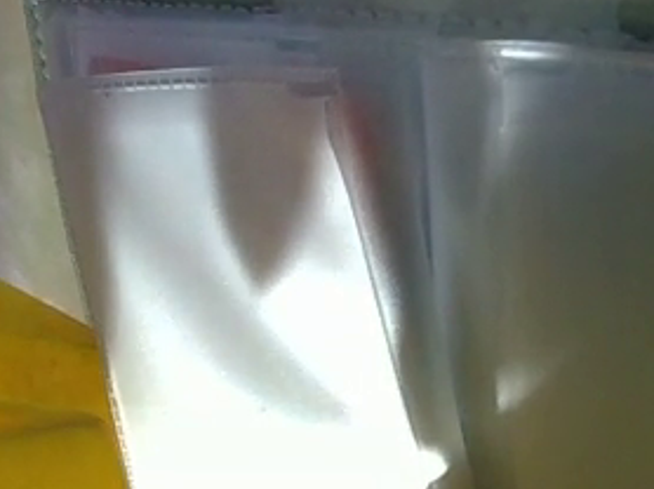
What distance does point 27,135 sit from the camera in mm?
174

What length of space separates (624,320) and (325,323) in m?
0.036

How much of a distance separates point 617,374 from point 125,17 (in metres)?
0.077

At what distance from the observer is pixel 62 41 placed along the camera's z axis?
0.125 m

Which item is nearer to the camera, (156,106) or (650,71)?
(650,71)

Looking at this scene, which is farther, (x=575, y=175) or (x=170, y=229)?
(x=170, y=229)

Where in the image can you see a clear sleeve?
(257,320)

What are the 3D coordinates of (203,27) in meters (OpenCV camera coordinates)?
(-0.014, -0.025, 0.103)

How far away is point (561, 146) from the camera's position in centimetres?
7.1

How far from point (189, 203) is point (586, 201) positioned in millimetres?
53

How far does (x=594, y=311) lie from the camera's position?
2.88 inches

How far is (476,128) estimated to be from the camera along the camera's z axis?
0.078m

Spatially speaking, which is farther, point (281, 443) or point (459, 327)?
point (281, 443)

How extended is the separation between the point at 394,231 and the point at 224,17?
0.107 feet

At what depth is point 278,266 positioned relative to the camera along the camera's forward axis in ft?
0.332

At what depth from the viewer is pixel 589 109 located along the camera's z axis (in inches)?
2.70

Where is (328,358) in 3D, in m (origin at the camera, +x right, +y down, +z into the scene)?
(0.000, 0.012, 0.101)

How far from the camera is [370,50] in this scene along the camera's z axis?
8.4cm
